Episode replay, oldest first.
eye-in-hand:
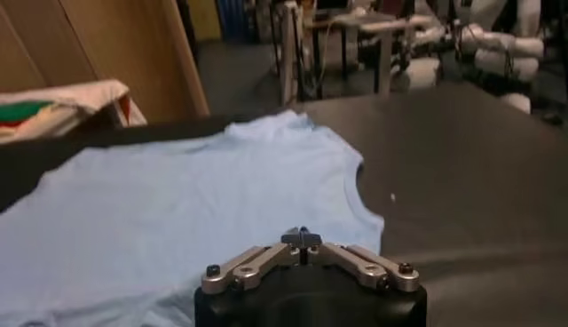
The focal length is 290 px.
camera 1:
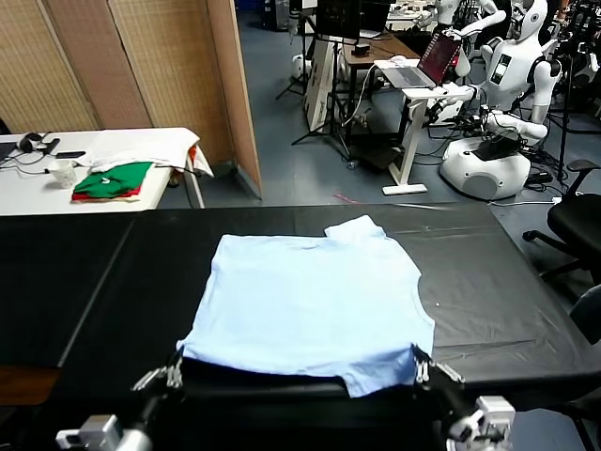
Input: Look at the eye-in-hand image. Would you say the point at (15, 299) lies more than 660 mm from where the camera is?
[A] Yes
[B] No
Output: B
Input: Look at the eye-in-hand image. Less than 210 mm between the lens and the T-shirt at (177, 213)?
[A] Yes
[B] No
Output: B
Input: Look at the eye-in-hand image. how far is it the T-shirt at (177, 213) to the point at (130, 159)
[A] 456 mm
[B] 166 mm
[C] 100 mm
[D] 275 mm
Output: D
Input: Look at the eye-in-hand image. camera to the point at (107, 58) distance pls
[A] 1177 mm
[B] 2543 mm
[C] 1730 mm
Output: C
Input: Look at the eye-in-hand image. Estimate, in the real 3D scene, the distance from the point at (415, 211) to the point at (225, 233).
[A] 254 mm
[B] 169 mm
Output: A
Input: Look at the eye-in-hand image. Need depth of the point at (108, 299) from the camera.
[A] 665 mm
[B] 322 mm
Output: B
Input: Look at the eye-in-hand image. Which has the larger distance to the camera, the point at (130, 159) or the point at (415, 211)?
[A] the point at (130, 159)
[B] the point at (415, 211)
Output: A
